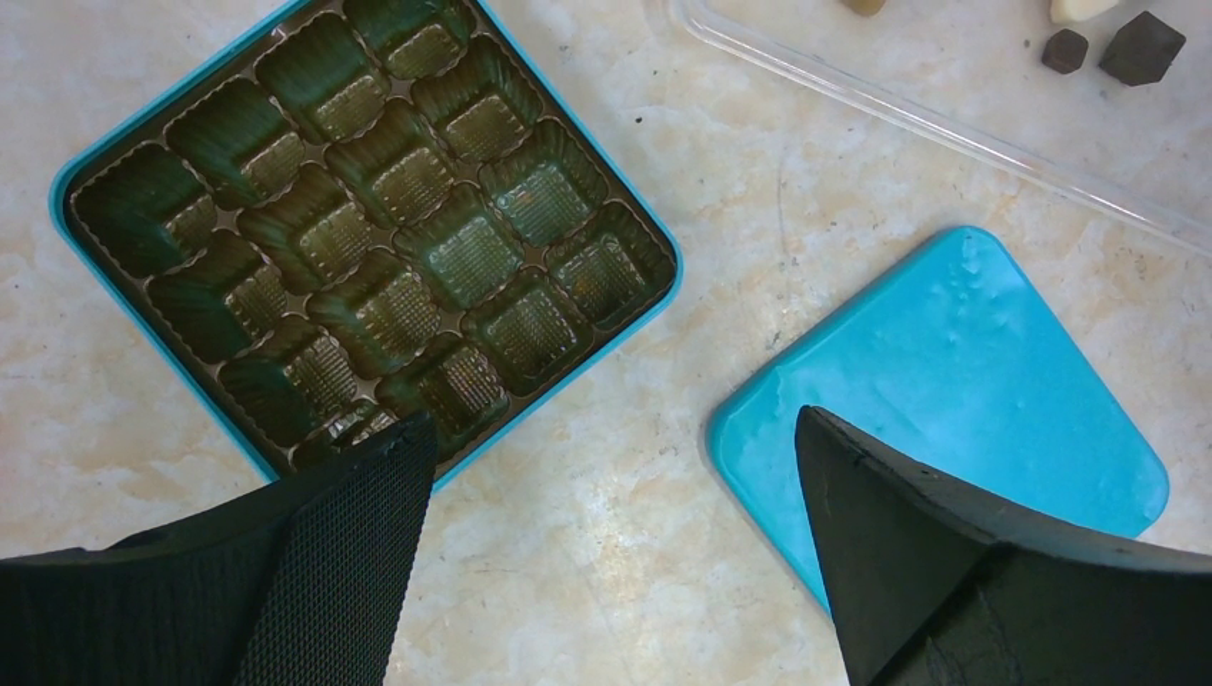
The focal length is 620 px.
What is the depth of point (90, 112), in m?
0.284
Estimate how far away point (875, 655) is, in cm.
10.4
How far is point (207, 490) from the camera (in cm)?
28.5
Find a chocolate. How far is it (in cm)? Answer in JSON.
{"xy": [1146, 43], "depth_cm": 31.0}
